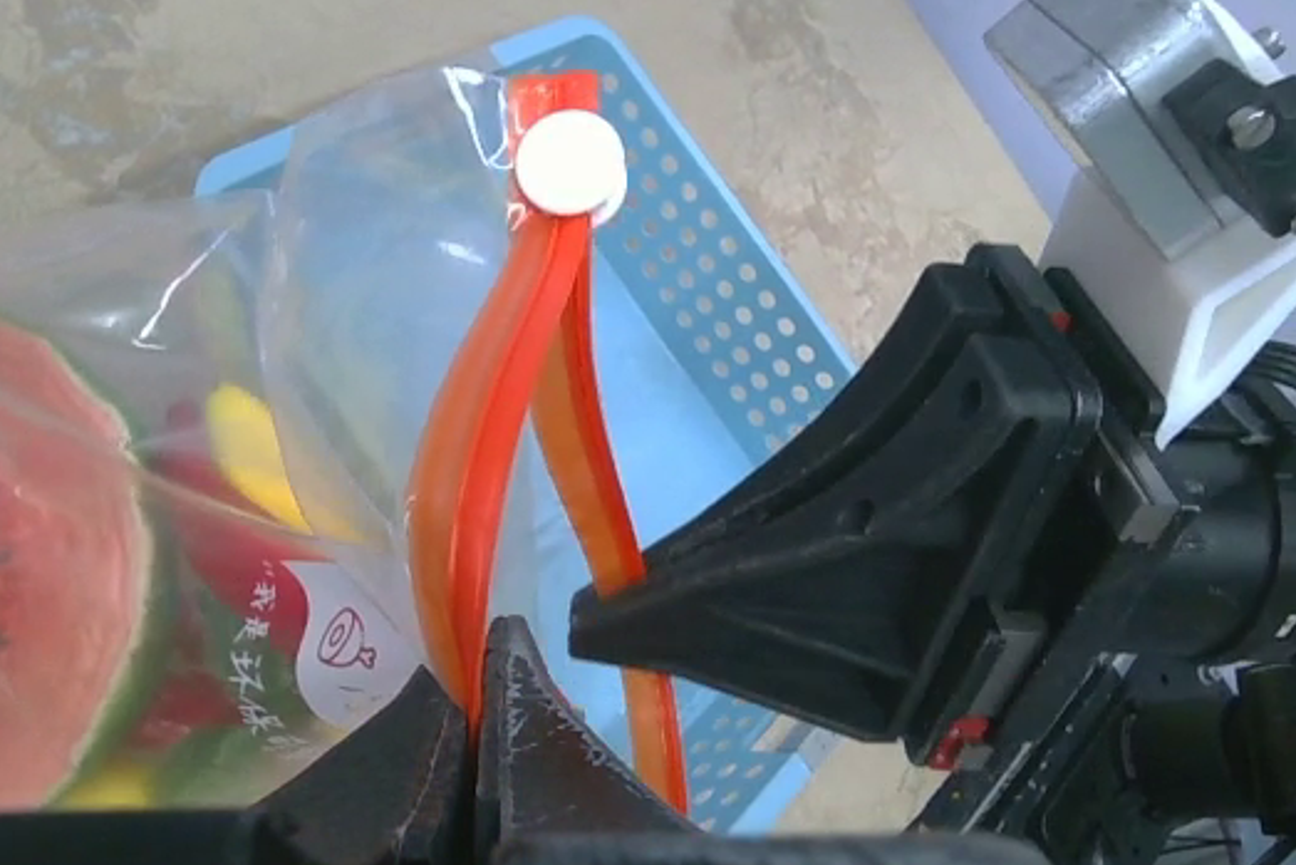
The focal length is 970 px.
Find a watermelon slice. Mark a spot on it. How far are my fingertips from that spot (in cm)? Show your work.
Where the fingertips would meet: at (486, 636), depth ~ 14.8 cm
Watermelon slice: at (23, 459), depth ~ 25.9 cm
Forward = object depth - fingertip depth = 25.9 - 14.8 = 11.1 cm
Right of the fingertips ~ -13.2 cm
Down from the fingertips ~ -2.9 cm
Straight-line distance = sqrt(forward**2 + right**2 + down**2) = sqrt(11.1**2 + (-13.2)**2 + (-2.9)**2) = 17.5 cm
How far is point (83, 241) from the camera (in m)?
0.348
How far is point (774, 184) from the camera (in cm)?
56.2
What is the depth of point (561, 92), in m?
0.132
